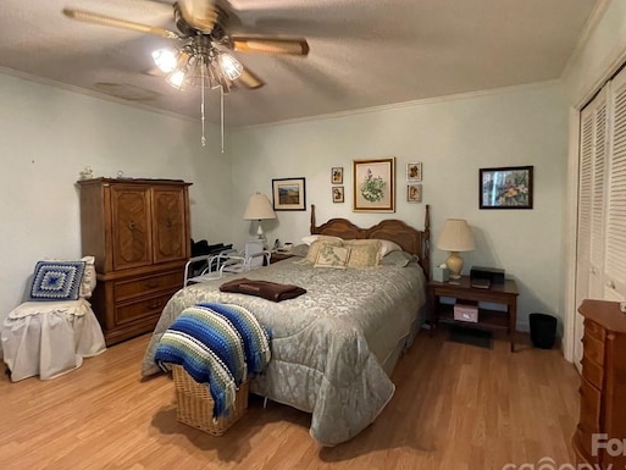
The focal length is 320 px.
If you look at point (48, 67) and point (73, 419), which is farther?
point (48, 67)

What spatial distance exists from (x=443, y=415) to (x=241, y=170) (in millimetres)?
4153

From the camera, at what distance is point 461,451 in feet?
6.03

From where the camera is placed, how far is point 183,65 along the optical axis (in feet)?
6.59

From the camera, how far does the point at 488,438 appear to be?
1.91 meters

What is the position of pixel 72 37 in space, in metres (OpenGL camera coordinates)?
(-1.71, 1.42, -2.27)

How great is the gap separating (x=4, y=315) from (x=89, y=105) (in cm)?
215

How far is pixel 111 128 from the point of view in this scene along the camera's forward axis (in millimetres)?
3606

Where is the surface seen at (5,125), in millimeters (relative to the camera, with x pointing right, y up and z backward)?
(-2707, 985, -2895)

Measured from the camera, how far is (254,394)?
2408mm

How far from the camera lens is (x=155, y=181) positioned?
3.56m

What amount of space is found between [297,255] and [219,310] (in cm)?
199

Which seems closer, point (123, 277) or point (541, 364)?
point (541, 364)

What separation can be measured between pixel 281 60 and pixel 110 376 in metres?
2.92

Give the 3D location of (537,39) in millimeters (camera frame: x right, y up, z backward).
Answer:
(1649, 1435, -2176)

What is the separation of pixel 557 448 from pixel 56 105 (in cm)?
478

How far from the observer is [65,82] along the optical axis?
10.3ft

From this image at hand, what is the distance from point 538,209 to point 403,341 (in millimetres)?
1935

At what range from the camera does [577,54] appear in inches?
91.5

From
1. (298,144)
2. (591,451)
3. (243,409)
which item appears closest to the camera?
(591,451)

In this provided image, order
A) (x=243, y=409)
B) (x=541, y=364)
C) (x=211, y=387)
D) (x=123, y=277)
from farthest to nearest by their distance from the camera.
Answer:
(x=123, y=277), (x=541, y=364), (x=243, y=409), (x=211, y=387)

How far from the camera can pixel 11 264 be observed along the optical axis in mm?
3044

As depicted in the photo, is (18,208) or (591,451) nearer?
(591,451)
